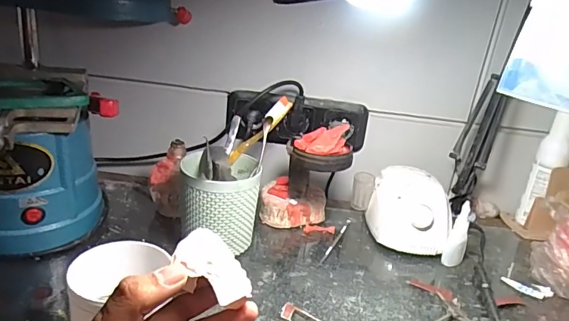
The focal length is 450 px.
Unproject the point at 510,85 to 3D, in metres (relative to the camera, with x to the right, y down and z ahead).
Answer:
(0.171, -0.057, 0.340)

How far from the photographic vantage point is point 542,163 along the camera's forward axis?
70.1cm

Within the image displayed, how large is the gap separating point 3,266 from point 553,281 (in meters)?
0.67

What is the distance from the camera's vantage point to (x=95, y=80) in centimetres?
72.4

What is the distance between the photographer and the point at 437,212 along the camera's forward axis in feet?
1.99

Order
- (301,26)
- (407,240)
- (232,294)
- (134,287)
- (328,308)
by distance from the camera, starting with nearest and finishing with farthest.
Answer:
1. (134,287)
2. (232,294)
3. (328,308)
4. (407,240)
5. (301,26)

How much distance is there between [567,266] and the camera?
1.845 ft

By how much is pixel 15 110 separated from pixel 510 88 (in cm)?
45.0

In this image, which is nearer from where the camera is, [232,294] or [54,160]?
[232,294]

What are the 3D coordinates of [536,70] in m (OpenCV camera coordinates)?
(0.184, -0.065, 0.328)

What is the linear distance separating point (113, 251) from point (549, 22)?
16.34 inches

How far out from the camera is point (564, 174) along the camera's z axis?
2.275ft

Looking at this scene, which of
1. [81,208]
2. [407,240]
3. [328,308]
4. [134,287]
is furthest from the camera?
[407,240]

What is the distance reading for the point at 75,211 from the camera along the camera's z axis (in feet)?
1.77

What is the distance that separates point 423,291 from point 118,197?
1.455ft

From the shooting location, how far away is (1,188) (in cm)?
47.9

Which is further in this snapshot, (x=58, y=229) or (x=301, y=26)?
(x=301, y=26)

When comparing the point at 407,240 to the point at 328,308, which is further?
the point at 407,240

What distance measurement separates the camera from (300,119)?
2.317 feet

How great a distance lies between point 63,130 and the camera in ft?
1.64

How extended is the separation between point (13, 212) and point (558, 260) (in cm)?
65.2

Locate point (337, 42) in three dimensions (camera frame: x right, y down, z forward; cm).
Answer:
(8.4, -18.9, 71.9)

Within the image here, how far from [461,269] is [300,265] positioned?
0.22 m
